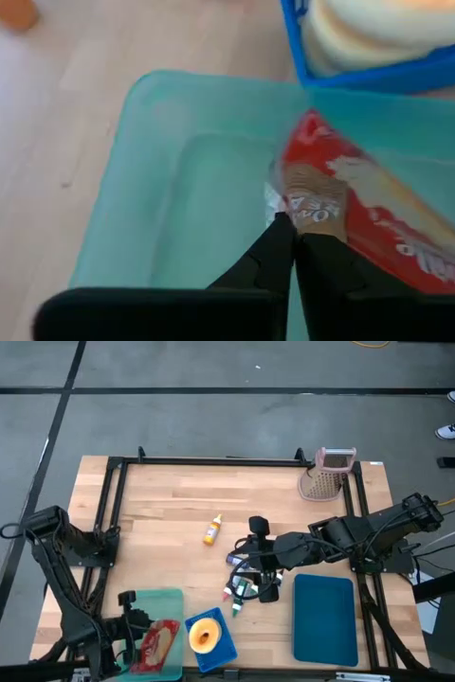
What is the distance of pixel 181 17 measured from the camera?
280mm

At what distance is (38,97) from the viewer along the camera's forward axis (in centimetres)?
27.7

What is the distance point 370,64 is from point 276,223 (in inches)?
5.30

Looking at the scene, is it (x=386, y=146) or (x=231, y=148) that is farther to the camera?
(x=231, y=148)

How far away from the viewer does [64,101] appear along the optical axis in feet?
0.89

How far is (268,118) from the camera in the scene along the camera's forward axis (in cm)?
23.0

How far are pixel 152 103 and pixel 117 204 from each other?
0.261 ft

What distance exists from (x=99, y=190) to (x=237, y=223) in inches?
4.17

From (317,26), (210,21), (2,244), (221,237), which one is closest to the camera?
(317,26)

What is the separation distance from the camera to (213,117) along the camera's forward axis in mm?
244

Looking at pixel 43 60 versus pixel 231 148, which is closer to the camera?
pixel 231 148

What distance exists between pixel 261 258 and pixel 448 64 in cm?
18.0

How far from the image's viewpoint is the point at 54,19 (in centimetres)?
30.0

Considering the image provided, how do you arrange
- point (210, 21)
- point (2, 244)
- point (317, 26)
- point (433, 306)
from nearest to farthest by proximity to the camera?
1. point (433, 306)
2. point (317, 26)
3. point (2, 244)
4. point (210, 21)

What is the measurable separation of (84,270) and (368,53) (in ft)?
0.76

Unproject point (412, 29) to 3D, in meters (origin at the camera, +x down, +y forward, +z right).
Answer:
(-0.068, 0.140, 0.089)

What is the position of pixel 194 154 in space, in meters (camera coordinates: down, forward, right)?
(-0.012, 0.239, -0.025)

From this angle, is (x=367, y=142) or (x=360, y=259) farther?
(x=367, y=142)

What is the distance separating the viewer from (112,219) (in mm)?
232

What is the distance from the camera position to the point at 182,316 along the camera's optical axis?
0.04 metres

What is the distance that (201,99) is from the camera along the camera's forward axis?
246 mm

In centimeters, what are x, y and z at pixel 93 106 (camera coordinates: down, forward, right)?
(-5.2, 26.6, -10.8)

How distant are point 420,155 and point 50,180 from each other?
0.28 metres
